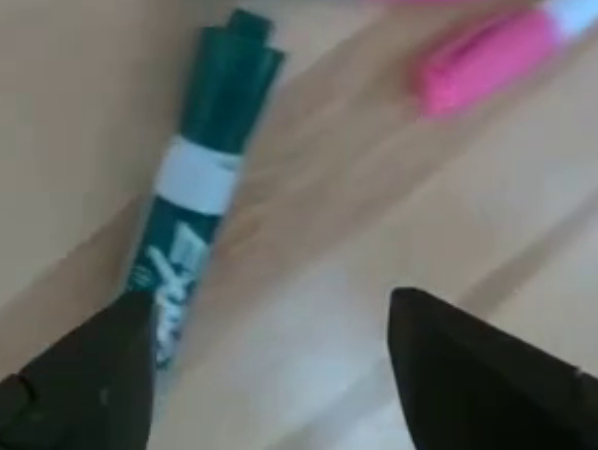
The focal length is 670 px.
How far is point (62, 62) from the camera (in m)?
0.134
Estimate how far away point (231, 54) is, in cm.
13.3
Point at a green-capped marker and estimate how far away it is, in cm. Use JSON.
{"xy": [196, 211], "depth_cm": 13.9}
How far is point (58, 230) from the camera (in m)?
0.148
